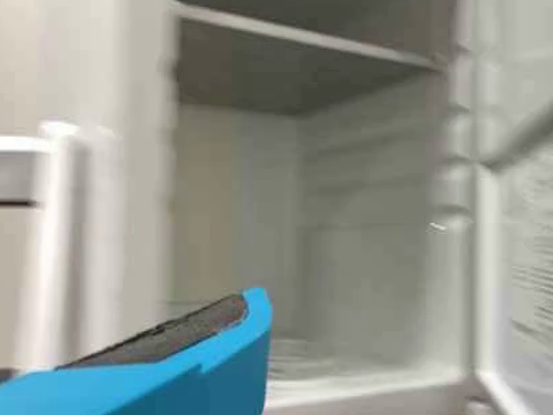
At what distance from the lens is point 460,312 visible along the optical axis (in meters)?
0.534

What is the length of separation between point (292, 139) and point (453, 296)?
29.7cm

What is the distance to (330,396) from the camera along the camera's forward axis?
1.426 feet

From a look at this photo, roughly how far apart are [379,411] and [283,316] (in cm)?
28.6

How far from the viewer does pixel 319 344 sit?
2.257ft

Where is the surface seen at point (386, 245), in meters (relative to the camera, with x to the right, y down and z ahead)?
(0.110, 0.038, 0.618)

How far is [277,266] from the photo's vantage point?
28.74 inches

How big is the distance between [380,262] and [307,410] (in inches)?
9.00

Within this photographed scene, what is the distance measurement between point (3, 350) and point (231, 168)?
64.1 cm

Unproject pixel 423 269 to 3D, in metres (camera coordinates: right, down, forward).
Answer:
(0.137, 0.058, 0.572)

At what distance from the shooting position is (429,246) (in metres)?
0.573

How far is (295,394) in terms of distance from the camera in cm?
44.1

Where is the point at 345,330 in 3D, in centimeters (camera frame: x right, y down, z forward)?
(7.3, 13.1, 64.7)

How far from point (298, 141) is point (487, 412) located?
15.32 inches

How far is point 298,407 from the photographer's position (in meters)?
0.421

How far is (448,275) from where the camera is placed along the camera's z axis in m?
0.551

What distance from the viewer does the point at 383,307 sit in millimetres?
601
